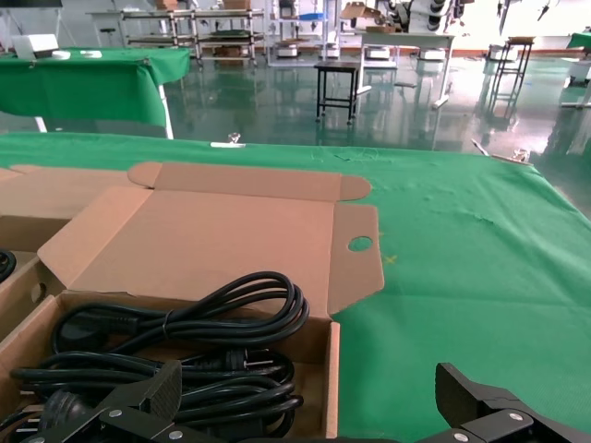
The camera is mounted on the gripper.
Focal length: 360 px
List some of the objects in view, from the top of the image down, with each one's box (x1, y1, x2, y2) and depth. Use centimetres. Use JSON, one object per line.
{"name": "metal shelf rack", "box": [265, 0, 330, 67], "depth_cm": 510.6}
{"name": "metal shelf rack", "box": [120, 9, 266, 66], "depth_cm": 541.8}
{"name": "white table", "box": [86, 10, 127, 47], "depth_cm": 527.5}
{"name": "white table", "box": [357, 32, 455, 109], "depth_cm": 329.6}
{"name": "white box", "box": [11, 34, 58, 60], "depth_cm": 216.4}
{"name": "black stool", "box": [495, 37, 534, 88], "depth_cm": 365.2}
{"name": "white box", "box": [488, 45, 519, 62], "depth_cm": 432.4}
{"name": "white box", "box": [366, 46, 391, 60], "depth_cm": 453.2}
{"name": "white box", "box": [418, 48, 446, 62], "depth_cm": 466.2}
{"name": "black stool", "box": [315, 61, 360, 125], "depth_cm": 298.9}
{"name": "open cardboard box", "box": [0, 162, 383, 437], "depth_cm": 38.8}
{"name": "open cardboard box", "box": [0, 165, 135, 340], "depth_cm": 47.2}
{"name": "black power cable", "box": [0, 249, 17, 283], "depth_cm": 39.4}
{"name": "black power cable", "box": [52, 271, 309, 354], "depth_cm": 28.7}
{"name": "black power cable", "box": [11, 348, 303, 441], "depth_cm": 23.4}

